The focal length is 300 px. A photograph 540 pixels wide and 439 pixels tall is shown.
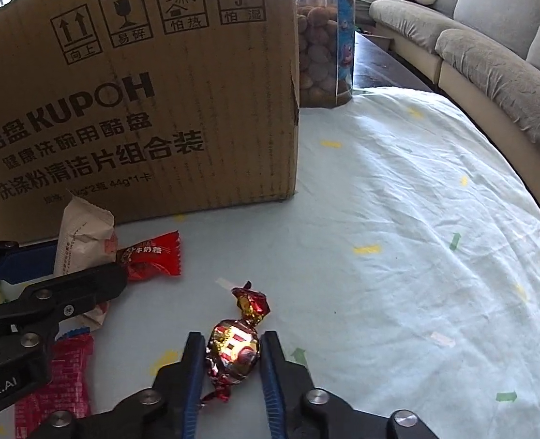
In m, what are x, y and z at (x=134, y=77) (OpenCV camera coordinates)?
(-0.053, -0.061, 0.104)

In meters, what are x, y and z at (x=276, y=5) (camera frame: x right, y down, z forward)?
(0.005, -0.082, 0.092)

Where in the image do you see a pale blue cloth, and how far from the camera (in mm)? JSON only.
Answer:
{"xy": [421, 265], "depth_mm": 148}

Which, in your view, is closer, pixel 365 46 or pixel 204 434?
pixel 204 434

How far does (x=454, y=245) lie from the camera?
156 mm

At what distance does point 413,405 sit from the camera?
0.327ft

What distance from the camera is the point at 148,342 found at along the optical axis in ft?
0.400

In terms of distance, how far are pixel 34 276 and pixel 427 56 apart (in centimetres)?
137.2

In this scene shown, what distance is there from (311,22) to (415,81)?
0.219m

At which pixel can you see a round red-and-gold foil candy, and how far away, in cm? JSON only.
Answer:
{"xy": [233, 346], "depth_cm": 10.7}

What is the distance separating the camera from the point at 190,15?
9.0cm

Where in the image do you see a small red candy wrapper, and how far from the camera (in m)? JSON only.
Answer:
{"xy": [150, 258], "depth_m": 0.141}

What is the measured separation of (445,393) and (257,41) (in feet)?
0.551

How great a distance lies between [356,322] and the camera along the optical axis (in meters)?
0.128

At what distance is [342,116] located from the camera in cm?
24.8

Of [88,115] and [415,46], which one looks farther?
[415,46]

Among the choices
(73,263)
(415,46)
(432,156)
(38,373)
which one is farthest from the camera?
(415,46)

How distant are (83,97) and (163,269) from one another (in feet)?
0.303

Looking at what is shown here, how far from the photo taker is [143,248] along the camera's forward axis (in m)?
0.145

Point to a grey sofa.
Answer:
[518, 72]

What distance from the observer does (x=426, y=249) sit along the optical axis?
155 millimetres
